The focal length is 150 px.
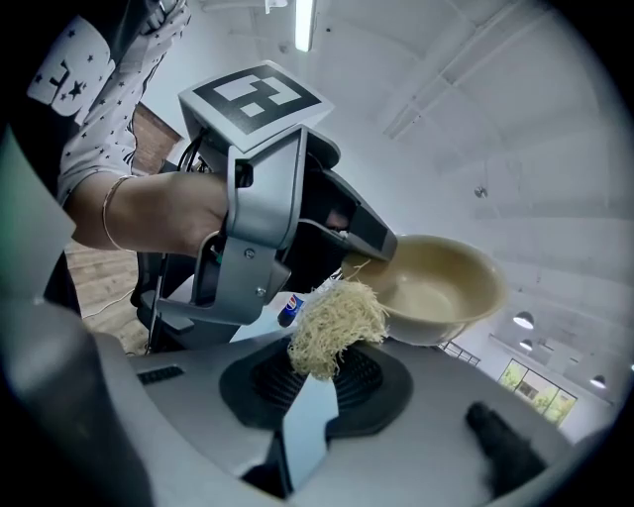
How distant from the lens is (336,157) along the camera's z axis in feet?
0.31

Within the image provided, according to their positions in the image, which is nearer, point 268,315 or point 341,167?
point 268,315

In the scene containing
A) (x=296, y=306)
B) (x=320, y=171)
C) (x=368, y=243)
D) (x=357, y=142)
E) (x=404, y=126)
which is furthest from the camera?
(x=357, y=142)

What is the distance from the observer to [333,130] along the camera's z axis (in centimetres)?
225.6

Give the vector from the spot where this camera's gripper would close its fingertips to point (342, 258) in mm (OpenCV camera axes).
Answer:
(28, -50, 30)

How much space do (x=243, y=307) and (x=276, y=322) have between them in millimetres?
579

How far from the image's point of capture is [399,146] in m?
2.28

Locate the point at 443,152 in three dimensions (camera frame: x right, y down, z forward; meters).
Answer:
(2.212, -1.855, 1.902)

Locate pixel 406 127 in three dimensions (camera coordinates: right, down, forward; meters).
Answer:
(1.408, -2.081, 1.780)

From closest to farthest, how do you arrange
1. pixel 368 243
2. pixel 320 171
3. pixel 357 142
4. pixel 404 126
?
pixel 320 171
pixel 368 243
pixel 404 126
pixel 357 142

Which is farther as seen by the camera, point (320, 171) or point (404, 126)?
point (404, 126)

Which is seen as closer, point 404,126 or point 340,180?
point 340,180

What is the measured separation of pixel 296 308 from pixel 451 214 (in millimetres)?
3730

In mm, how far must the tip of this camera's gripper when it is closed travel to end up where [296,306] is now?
502

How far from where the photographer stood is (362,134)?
7.413 ft

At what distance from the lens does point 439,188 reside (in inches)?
96.62

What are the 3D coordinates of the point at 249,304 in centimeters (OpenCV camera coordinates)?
(-5.0, 3.5, 9.8)

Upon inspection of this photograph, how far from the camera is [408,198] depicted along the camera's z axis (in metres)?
2.55

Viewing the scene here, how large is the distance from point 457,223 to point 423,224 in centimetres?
96.7

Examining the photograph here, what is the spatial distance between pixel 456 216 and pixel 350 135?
2.82 meters

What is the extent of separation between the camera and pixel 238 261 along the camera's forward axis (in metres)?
0.10

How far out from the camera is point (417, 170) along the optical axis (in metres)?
2.39

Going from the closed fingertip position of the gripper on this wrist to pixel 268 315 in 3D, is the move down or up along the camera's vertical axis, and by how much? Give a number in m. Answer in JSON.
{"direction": "down", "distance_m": 0.212}

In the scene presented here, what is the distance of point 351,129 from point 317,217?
3.17m

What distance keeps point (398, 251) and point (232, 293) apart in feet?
0.51

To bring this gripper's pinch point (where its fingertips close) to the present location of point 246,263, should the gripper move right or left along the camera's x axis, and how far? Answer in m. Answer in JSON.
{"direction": "left", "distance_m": 0.043}

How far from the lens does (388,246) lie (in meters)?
0.14
